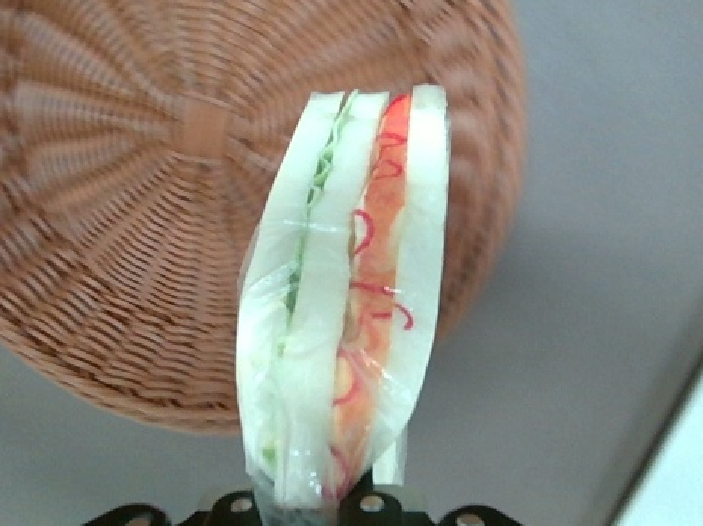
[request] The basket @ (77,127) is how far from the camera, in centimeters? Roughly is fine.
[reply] 31cm
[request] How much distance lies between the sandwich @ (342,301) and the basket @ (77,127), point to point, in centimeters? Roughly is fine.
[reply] 24cm
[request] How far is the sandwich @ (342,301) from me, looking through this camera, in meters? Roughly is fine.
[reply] 0.13m
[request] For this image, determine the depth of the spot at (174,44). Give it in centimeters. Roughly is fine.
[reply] 29cm
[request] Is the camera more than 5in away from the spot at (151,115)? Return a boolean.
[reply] true
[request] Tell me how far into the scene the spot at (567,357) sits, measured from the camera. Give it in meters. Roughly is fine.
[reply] 0.31m
